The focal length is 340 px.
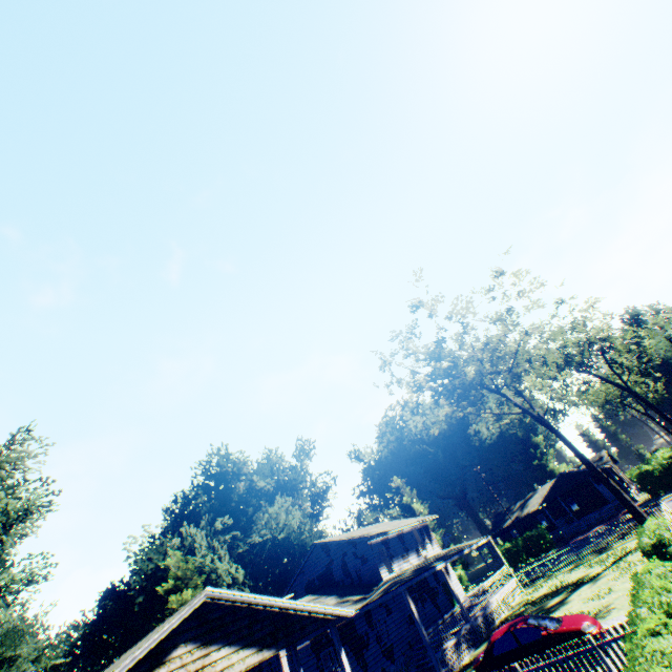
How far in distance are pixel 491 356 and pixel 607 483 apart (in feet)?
41.7

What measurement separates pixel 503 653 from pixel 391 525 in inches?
797

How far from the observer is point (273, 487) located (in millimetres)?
48844

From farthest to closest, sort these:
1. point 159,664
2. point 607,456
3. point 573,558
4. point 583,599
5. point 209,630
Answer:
point 607,456 > point 573,558 > point 583,599 > point 209,630 > point 159,664

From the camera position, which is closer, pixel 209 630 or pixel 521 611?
pixel 209 630

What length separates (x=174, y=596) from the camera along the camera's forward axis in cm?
2873

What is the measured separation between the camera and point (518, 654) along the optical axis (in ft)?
40.4

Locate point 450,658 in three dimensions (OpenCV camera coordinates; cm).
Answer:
(633, 1776, 1848)

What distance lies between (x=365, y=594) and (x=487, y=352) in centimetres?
2114

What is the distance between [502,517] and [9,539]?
6459 cm

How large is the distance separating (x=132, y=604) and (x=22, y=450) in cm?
2031

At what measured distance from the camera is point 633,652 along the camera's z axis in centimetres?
661

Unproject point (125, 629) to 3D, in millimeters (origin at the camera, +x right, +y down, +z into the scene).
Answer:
(-22243, 31007, 35500)

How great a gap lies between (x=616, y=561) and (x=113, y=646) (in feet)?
163

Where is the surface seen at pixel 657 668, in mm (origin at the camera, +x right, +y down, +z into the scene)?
(5002, 5166, 5223)

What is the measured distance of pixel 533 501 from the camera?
54188 millimetres

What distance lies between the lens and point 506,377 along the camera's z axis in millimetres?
28359

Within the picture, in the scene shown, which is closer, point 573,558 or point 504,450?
point 573,558

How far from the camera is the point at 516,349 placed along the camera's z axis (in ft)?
91.4

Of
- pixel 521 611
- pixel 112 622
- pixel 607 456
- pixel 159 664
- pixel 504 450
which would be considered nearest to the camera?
pixel 159 664

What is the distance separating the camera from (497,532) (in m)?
55.4

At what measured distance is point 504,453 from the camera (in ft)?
227
